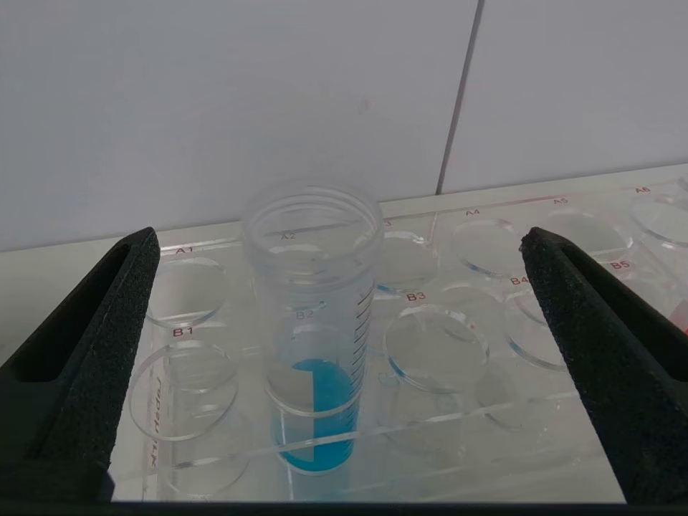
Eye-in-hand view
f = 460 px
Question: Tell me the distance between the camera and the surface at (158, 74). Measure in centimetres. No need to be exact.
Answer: 21cm

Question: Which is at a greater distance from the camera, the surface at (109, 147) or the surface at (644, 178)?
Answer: the surface at (644, 178)

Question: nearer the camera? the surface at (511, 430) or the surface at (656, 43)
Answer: the surface at (511, 430)

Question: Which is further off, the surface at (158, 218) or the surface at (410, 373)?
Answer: the surface at (158, 218)

